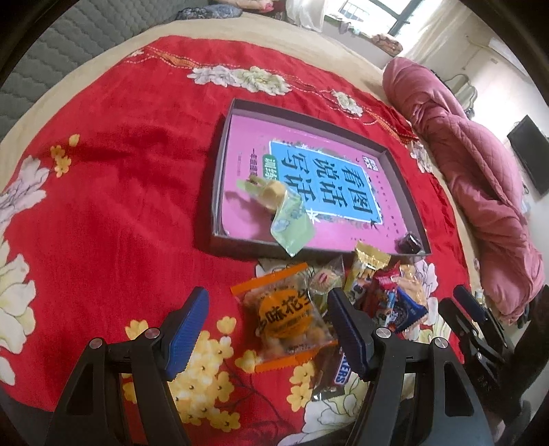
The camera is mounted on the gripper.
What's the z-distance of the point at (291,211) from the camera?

19.8 cm

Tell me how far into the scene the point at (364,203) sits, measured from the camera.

28.3 cm

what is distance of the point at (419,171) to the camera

42.7 cm

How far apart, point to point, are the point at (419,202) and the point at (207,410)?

45.6 cm

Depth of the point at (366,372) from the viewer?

6.0 cm

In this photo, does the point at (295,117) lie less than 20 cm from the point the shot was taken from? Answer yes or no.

no

